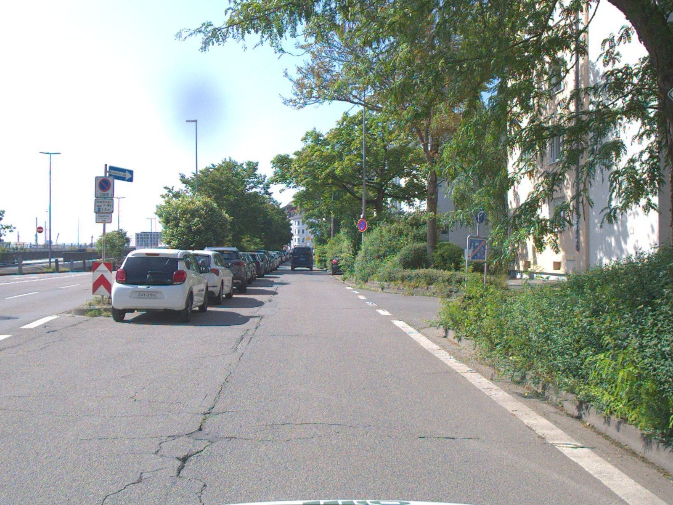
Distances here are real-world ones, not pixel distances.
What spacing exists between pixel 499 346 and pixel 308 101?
769 inches

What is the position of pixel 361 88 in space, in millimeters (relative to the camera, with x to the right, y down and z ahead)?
(415, -2562, 11137)

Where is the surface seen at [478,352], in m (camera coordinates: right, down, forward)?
(2.12, 1.41, 10.17)

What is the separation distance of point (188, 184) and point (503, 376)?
1856 inches

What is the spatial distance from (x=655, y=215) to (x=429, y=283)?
308 inches

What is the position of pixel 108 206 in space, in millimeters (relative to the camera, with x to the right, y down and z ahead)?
(-5555, -1055, 16413)

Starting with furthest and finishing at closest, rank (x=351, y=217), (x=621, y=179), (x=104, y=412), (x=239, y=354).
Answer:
(x=351, y=217) > (x=239, y=354) > (x=621, y=179) > (x=104, y=412)

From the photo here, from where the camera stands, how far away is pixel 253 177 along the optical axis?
53381 mm

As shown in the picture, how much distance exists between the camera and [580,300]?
718 cm

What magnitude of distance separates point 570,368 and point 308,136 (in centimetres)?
3469

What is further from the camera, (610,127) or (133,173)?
(133,173)

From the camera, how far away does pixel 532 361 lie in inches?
300

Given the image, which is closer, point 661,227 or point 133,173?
point 133,173

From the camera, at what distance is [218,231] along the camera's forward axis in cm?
3297

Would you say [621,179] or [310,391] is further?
[310,391]

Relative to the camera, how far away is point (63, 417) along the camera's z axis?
20.3 feet

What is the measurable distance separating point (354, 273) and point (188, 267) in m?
17.7

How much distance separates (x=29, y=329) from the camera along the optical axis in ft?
41.8

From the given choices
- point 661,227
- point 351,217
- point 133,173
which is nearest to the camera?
point 133,173

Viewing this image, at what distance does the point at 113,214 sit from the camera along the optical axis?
1638 cm

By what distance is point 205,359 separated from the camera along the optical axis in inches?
376

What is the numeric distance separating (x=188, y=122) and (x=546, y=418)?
4402 centimetres

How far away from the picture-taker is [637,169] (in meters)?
6.67
